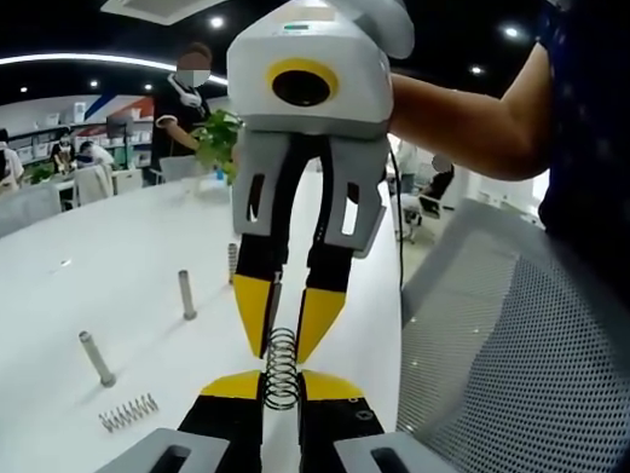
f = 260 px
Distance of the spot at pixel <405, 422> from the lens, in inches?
roughly 7.5 in
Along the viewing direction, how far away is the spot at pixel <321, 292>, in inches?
roughly 5.0 in
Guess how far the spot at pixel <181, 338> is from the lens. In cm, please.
roughly 22.5 cm
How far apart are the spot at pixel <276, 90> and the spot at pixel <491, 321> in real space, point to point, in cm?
roughly 26.1 cm
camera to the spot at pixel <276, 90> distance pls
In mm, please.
roughly 92 mm
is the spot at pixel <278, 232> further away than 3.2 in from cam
yes
